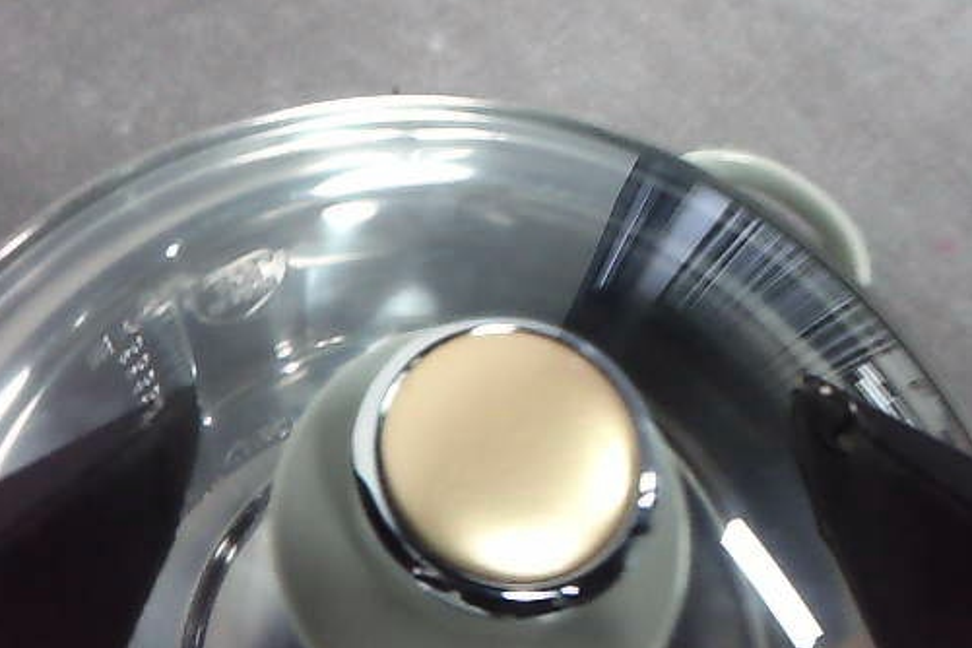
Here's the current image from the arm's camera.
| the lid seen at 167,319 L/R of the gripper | left |
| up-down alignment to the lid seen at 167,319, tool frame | down: 0.9 inches |
